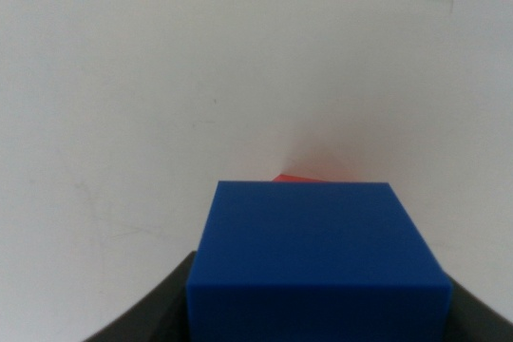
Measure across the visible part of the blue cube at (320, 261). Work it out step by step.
True size ≈ 6.0 cm
Edges: (194, 261), (436, 261)
Apparent size = 436 − 194 = 242 px
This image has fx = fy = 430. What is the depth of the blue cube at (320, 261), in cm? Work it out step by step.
Depth = focal length × true size ÷ apparent size = 430 × 6.0 ÷ 242 = 10.7 cm
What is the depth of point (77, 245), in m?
0.250
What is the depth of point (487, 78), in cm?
23.3
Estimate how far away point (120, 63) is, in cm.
23.7
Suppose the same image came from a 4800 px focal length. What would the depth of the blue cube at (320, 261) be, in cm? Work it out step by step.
Depth = focal length × true size ÷ apparent size = 4800 × 6.0 ÷ 242 = 119.0 cm
